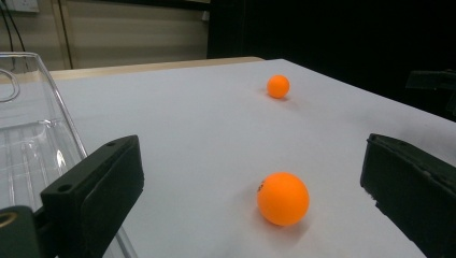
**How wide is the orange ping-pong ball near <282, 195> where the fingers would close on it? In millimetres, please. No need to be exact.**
That'd be about 38 millimeters.

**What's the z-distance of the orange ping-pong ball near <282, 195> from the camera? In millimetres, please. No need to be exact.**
Looks like 167 millimeters.

